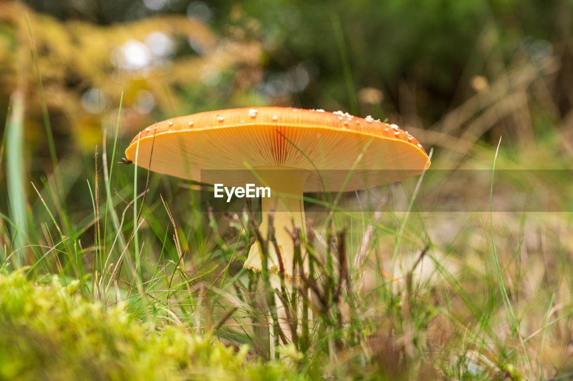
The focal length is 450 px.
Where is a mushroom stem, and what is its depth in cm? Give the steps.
Location: (282, 221)
Edge pixels: (273, 357), (282, 168)
Size in the image = sqrt((282 - 273)^2 + (357 - 168)^2) = 189 px
Physical size: about 9.8 cm
Depth = focal length * physical size / size in the image = 450 * 9.8 / 189 = 23.3 cm
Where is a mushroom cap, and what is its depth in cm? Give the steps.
Location: (279, 148)
Edge pixels: (130, 143), (425, 155)
Size in the image = sqrt((425 - 130)^2 + (155 - 143)^2) = 295 px
Physical size: about 13.6 cm
Depth = focal length * physical size / size in the image = 450 * 13.6 / 295 = 20.7 cm
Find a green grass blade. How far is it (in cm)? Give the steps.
Location: (16, 177)
Edge pixels: (14, 93), (16, 268)
Size in the image = sqrt((16 - 14)^2 + (268 - 93)^2) = 175 px
Physical size: about 10.1 cm
Depth = focal length * physical size / size in the image = 450 * 10.1 / 175 = 26.0 cm
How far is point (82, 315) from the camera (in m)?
0.150
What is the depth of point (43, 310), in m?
0.150
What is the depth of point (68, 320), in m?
0.147
